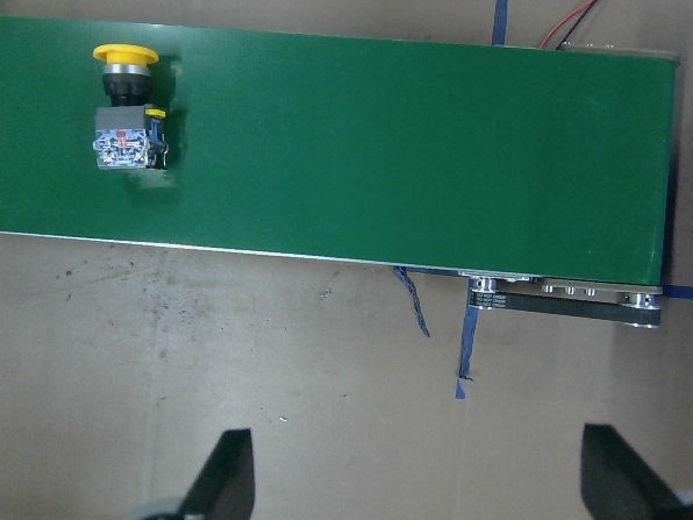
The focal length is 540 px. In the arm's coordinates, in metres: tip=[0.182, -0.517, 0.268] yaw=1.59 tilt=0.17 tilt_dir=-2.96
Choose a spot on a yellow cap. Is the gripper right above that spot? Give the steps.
Yellow cap: at (135, 55)
Where the gripper would land: (401, 337)
Offset right in the picture ≈ -0.171 m
Offset up in the picture ≈ 0.197 m
Picture right, in the arm's axes = (cos(yaw), sin(yaw)) = (cos(1.59), sin(1.59)) = (-0.019, 1.000)
Picture up, in the arm's axes = (-sin(yaw), cos(yaw)) = (-1.000, -0.019)
Move = offset right × picture right + offset up × picture up = -0.171 × (-0.019, 1.000) + 0.197 × (-1.000, -0.019) = (-0.194, -0.175) m
Target = tip + move = (0.182, -0.517) + (-0.194, -0.175) = (-0.012, -0.692) m
Length of the move = √((-0.194)² + (-0.175)²) = 0.261 m
Lined up (within 0.02 m)? 0.261 ≥ 0.02, so no
